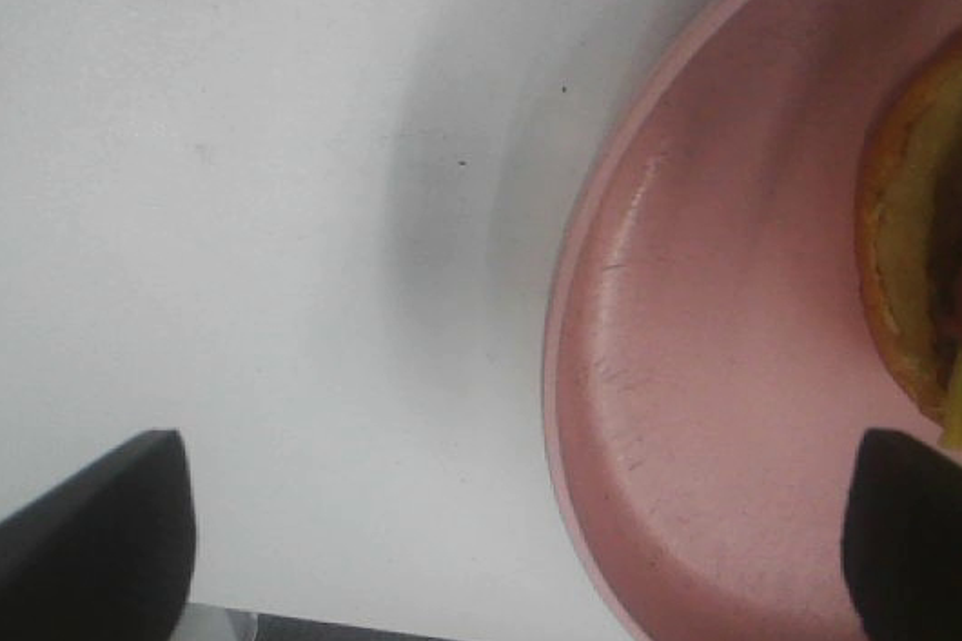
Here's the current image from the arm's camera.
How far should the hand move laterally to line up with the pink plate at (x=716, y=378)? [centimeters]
right by 5.1cm

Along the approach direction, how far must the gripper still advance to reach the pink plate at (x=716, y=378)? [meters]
about 0.095m

